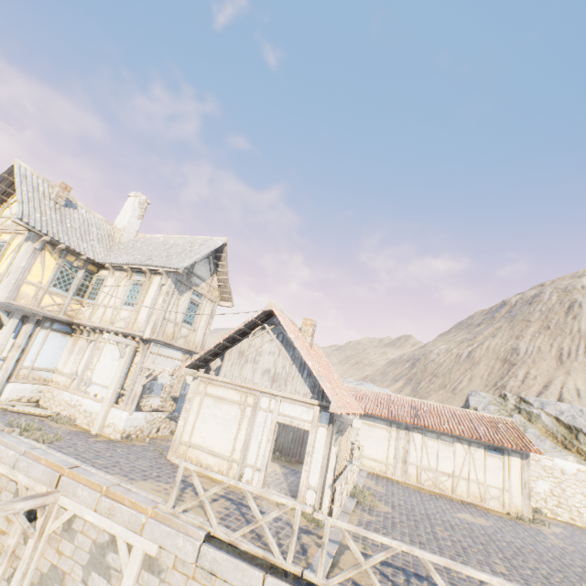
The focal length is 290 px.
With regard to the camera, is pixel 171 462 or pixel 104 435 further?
pixel 104 435

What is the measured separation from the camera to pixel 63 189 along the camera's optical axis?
14.1 meters

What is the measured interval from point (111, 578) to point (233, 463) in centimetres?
405

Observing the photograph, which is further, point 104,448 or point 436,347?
point 436,347

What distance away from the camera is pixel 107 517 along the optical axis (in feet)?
21.8

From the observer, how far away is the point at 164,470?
9398mm

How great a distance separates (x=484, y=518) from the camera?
40.9ft

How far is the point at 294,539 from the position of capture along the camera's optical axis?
5645 mm

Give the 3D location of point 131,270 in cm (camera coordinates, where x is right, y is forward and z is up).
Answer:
(-761, 1379, 106)

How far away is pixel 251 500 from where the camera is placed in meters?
6.12

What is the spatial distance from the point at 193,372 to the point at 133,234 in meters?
10.9

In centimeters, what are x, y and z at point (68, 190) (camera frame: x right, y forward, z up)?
(-1092, 1423, 496)

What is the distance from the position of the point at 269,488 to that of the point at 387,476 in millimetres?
9129

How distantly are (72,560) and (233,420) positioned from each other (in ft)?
16.2

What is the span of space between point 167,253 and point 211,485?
10.4m

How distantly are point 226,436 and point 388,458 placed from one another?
1067cm

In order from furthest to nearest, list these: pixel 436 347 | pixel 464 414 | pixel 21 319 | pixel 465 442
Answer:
1. pixel 436 347
2. pixel 464 414
3. pixel 465 442
4. pixel 21 319

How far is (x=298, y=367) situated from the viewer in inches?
402

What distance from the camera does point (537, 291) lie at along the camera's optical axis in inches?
3017

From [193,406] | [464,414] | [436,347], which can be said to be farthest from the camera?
[436,347]

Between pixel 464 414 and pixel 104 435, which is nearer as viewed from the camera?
pixel 104 435

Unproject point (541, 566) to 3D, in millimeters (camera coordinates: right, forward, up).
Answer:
(7483, 8820, -8228)

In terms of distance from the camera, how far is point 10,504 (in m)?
6.23
